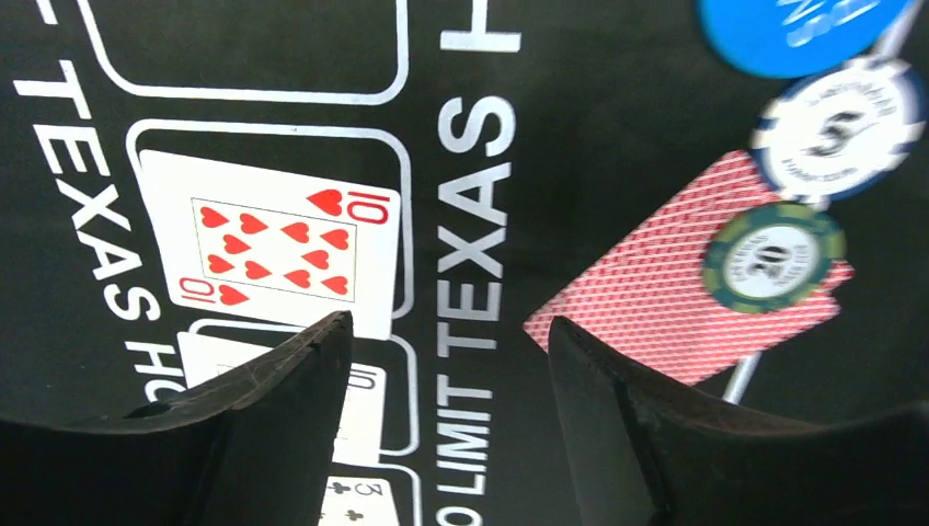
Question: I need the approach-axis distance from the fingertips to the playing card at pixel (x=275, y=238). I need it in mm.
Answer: 32 mm.

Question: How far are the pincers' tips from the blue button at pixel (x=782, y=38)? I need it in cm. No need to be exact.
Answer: 12 cm.

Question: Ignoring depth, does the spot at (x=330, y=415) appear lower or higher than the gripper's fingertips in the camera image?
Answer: Lower.

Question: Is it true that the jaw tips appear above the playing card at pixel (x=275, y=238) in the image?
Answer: No.

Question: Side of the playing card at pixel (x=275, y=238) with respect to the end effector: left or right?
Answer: Left.

